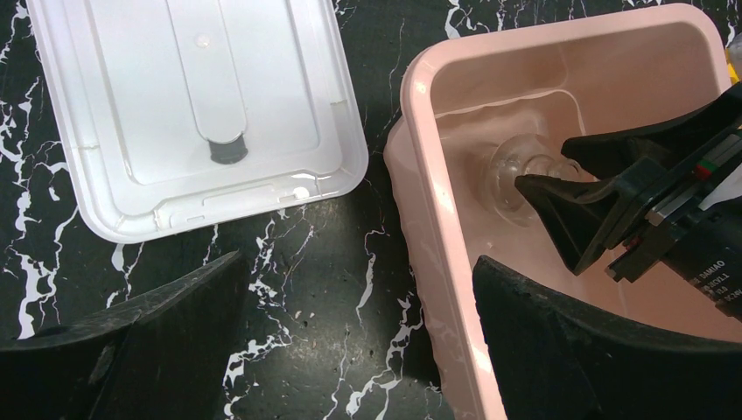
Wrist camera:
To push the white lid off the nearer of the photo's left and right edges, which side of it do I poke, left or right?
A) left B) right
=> B
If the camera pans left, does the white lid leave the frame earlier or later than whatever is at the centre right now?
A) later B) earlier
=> A
